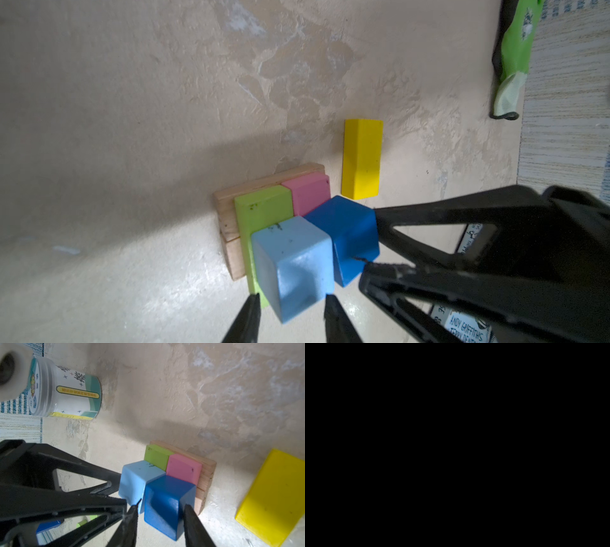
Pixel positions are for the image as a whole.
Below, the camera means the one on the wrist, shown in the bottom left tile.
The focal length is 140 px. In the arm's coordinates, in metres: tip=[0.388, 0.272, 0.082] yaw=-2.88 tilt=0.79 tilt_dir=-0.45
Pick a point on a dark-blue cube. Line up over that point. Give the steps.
Dark-blue cube: pixel (166, 501)
Where the gripper would land: (162, 512)
Error right in the picture ≈ 0.004 m
Error up in the picture ≈ 0.008 m
Picture right, in the arm's axes = (cos(yaw), sin(yaw)) = (cos(-2.88), sin(-2.88)) = (-0.966, -0.259)
Picture up, in the arm's axes = (-sin(yaw), cos(yaw)) = (0.259, -0.966)
Move = error right × picture right + error up × picture up = 0.004 × (-0.966, -0.259) + 0.008 × (0.259, -0.966) = (-0.002, -0.009) m
Goal = tip + move = (0.388, 0.272) + (-0.002, -0.009) = (0.386, 0.263) m
Distance to move = √((-0.002)² + (-0.009)²) = 0.009 m
Lined up to begin with (within 0.02 m)? 0.009 < 0.02, so yes
